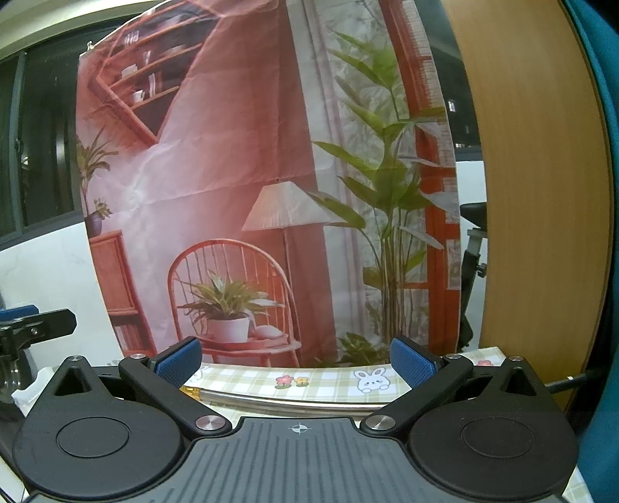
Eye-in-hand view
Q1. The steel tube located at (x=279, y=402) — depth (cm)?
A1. 52.4

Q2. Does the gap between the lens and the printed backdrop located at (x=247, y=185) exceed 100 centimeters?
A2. No.

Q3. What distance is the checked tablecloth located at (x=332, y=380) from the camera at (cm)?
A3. 61.3

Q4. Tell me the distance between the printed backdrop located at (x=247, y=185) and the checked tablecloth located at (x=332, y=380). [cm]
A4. 53.9

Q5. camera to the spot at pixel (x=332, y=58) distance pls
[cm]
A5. 62.4

